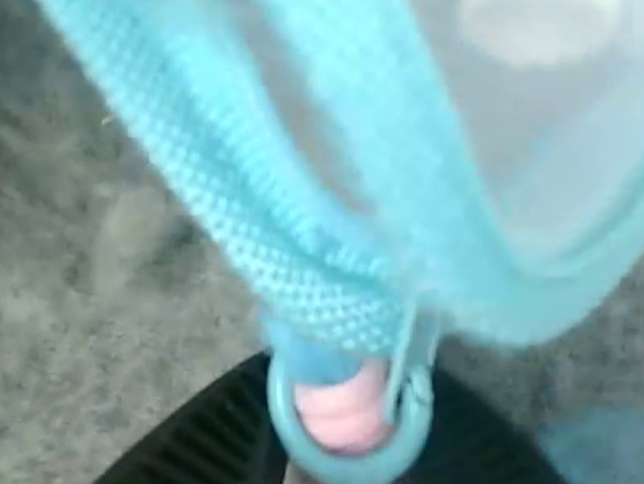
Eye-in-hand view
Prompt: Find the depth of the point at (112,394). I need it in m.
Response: about 0.149 m

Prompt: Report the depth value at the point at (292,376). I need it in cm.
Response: about 11.1 cm

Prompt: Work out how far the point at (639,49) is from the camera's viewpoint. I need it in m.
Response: about 0.154 m

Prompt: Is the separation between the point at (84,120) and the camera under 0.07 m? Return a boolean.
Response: false

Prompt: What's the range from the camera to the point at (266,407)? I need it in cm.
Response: about 11.3 cm

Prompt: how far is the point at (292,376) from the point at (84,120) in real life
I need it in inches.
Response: about 2.7 in

